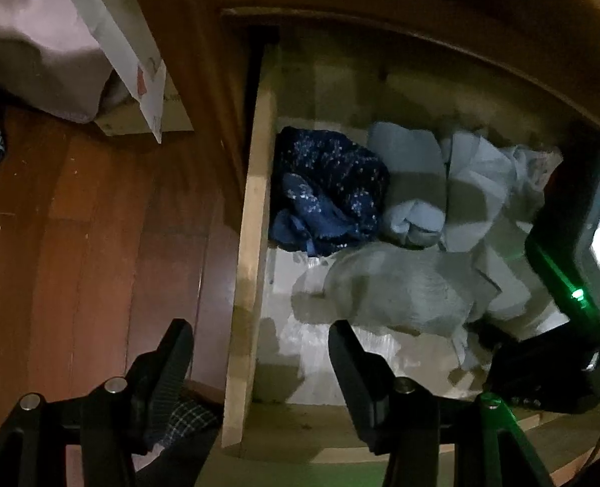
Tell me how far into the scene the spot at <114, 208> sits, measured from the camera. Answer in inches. 19.5 in, roughly.
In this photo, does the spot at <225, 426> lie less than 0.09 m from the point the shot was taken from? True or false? False
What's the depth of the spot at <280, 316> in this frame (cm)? 22.2 cm.
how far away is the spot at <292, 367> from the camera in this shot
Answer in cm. 21.6 cm from the camera.
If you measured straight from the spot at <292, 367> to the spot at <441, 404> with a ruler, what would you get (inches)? Looks like 6.1 in.
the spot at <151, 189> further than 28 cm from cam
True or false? True
